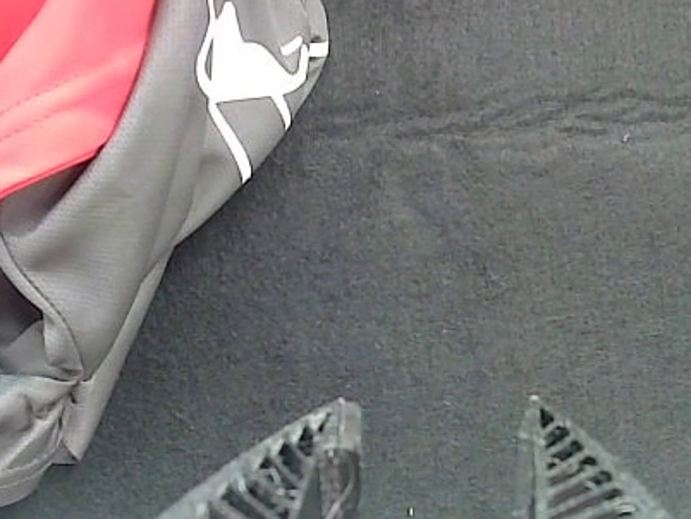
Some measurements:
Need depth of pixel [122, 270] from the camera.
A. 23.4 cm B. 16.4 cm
A

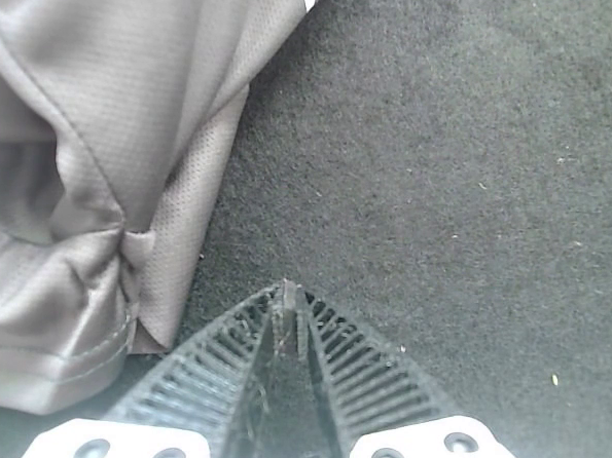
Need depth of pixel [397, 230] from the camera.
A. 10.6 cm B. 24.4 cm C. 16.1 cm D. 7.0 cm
C

